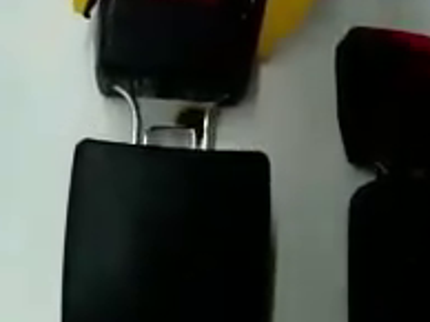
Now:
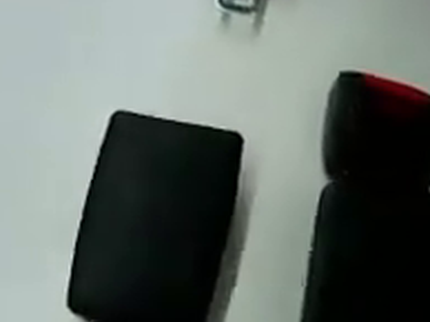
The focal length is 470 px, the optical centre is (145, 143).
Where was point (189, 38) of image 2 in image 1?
out of view
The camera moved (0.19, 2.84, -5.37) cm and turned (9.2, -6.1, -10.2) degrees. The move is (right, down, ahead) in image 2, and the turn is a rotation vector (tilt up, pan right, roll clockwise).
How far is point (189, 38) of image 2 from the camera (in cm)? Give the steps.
In image 1: out of view, so can't triangulate
Depth ≈ 23.8 cm
